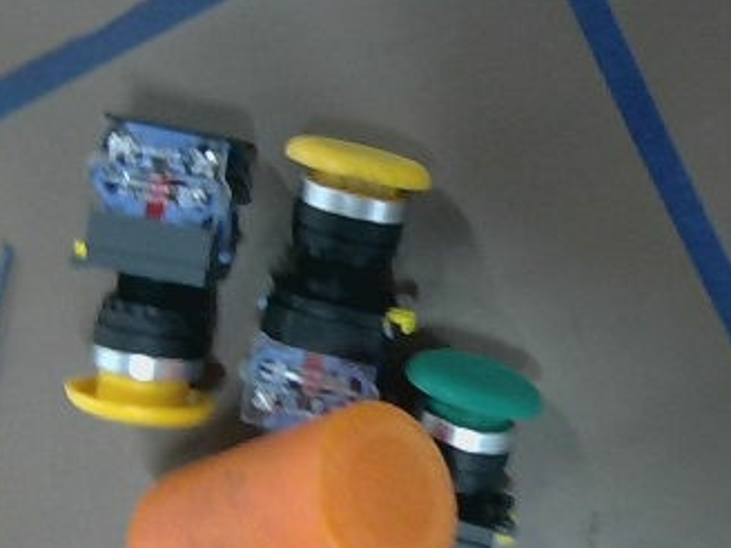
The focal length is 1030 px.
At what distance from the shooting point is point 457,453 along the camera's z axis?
0.899ft

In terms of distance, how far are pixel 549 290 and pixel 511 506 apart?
64 millimetres

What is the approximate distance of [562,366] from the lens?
0.986 ft

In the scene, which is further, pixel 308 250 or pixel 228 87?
pixel 228 87

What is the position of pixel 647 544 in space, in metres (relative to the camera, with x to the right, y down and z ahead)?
(0.085, 0.082, 0.302)

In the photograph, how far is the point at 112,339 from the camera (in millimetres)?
283

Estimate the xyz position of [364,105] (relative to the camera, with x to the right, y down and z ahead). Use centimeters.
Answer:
(0.0, -4.8, 30.0)

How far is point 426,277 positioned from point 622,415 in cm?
7.1

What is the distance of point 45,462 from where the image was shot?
32.2cm

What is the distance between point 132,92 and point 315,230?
2.89 inches

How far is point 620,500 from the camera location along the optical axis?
0.992 feet

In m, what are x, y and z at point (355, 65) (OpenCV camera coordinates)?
(-0.002, -0.059, 0.299)

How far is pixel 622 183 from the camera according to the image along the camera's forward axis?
293 mm

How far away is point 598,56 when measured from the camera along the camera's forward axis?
0.953 feet

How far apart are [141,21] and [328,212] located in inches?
3.25

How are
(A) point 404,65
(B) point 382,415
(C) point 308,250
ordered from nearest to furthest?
(B) point 382,415 → (C) point 308,250 → (A) point 404,65

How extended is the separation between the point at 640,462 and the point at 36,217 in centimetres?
19.0

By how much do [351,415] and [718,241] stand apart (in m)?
0.122

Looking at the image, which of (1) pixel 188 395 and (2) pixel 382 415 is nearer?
(2) pixel 382 415

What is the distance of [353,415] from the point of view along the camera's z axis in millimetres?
249

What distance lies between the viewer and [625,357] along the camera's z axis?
29.8cm

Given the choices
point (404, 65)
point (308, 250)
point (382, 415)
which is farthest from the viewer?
point (404, 65)

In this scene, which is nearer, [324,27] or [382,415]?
[382,415]
